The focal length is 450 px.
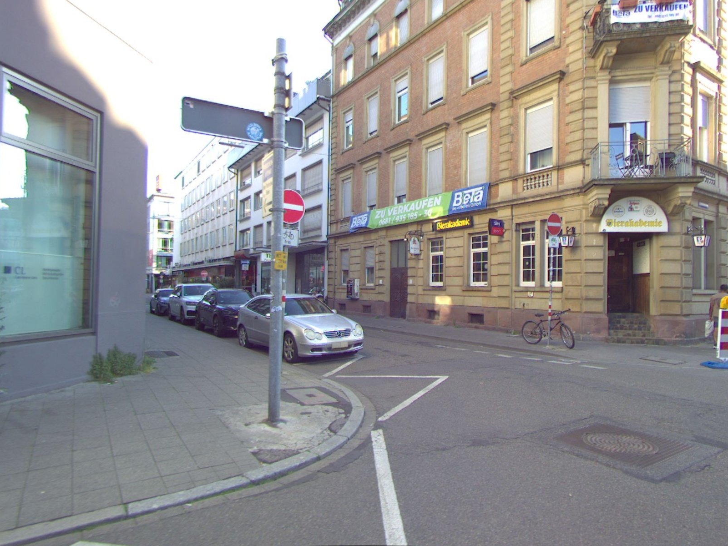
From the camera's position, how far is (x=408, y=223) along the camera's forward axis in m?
20.4

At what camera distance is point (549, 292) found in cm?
1444

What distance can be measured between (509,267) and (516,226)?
144 cm

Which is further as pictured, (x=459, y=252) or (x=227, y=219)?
(x=227, y=219)

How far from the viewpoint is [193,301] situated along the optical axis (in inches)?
743

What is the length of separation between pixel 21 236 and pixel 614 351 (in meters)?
12.1

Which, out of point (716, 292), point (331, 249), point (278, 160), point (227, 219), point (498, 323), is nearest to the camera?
point (278, 160)

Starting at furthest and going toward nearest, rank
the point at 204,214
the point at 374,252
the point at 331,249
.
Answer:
the point at 204,214
the point at 331,249
the point at 374,252

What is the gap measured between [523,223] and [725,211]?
683 cm

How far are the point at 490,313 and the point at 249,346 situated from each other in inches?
368

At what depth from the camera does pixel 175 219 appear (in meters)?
67.5

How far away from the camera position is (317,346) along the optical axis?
9.47 meters

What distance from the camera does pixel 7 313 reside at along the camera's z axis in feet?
18.6

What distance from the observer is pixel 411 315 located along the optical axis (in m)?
20.0

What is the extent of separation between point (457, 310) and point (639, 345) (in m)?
6.93

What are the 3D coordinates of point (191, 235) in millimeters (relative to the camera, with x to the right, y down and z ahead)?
(-22054, -4582, 57656)

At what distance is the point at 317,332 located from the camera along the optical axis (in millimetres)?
9563

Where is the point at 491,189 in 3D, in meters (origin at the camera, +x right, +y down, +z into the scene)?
(4.71, -2.95, 16.56)

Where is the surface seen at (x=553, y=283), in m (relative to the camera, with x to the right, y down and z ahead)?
(6.03, 0.33, 14.21)

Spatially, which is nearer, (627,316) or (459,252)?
(627,316)

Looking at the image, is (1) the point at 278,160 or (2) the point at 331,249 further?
(2) the point at 331,249

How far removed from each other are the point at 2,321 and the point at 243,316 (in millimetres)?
6130

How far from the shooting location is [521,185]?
15.3m
